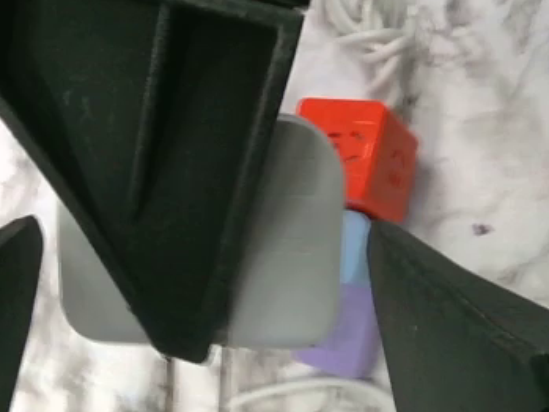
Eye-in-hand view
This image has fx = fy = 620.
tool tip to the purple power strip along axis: 7 centimetres
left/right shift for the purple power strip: right 8 centimetres
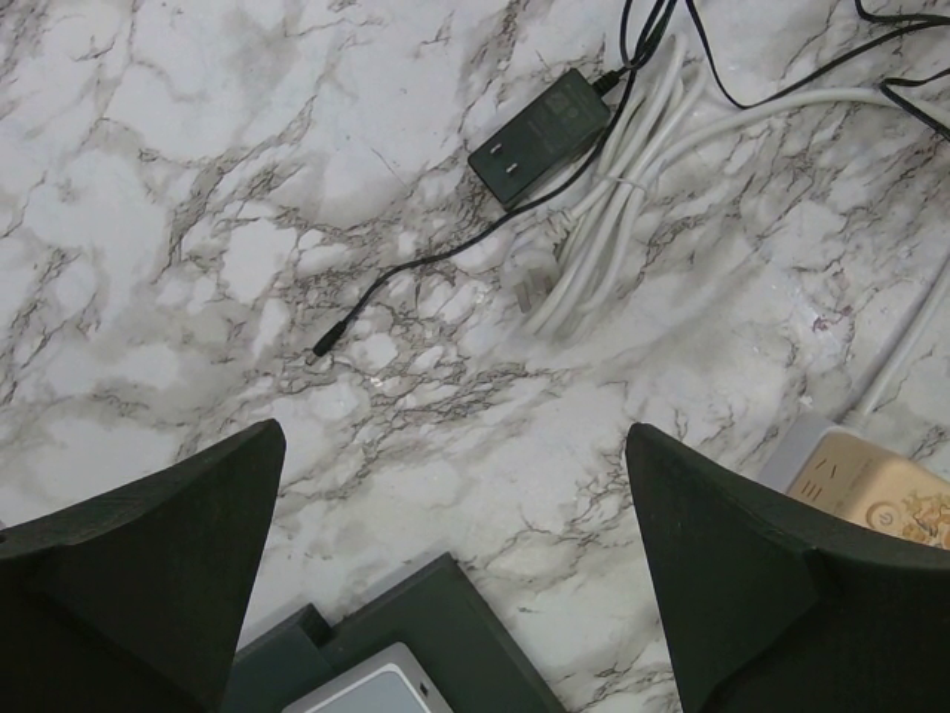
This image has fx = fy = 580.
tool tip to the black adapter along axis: 21 centimetres
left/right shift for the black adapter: right 5 centimetres
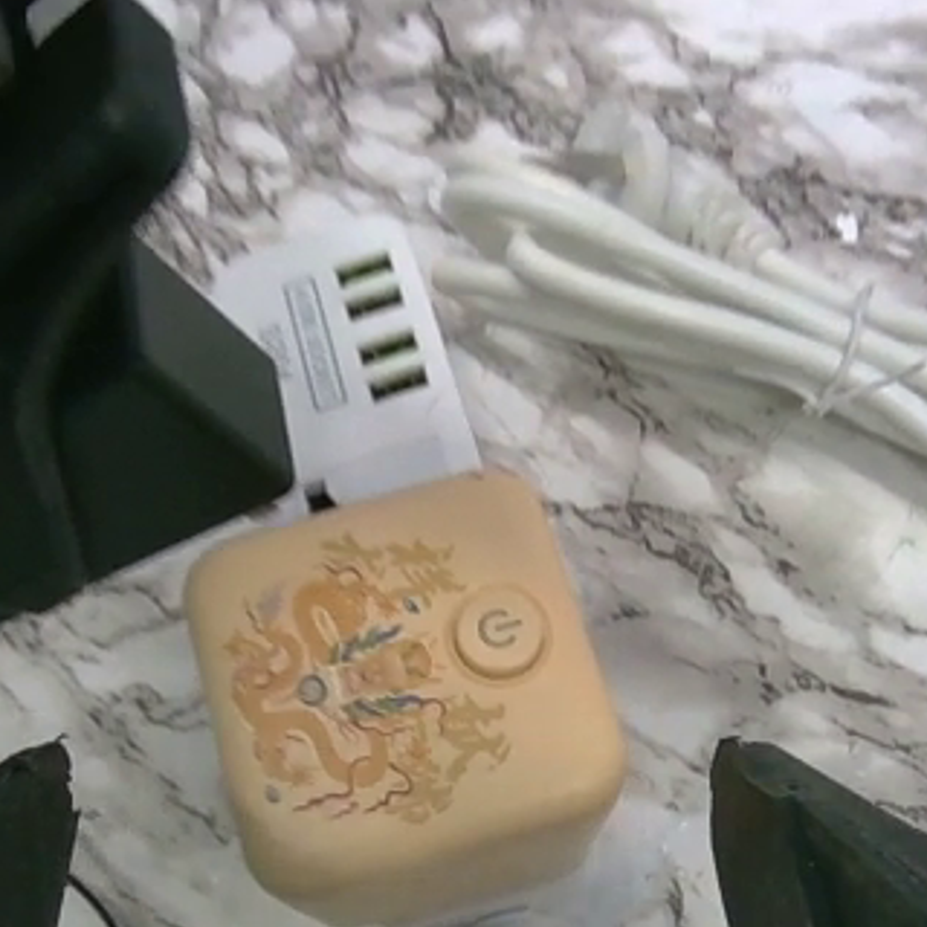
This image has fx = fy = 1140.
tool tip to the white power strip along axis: 14 centimetres
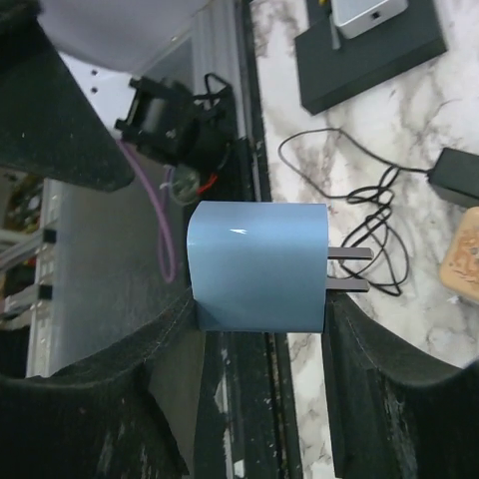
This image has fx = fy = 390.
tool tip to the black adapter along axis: 13 centimetres
